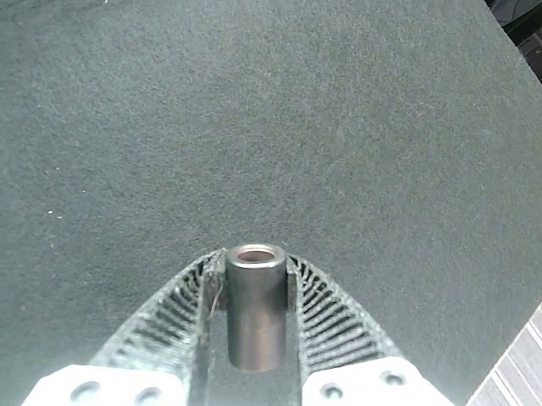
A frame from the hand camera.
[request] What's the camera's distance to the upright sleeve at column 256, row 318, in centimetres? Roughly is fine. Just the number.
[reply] 12
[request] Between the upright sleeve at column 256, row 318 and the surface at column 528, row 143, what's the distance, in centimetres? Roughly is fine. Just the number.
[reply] 30
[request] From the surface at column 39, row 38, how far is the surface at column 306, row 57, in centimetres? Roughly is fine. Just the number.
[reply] 15
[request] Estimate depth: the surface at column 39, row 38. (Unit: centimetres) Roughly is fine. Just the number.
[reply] 19
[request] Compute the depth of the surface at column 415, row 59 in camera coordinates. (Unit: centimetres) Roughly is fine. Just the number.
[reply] 29
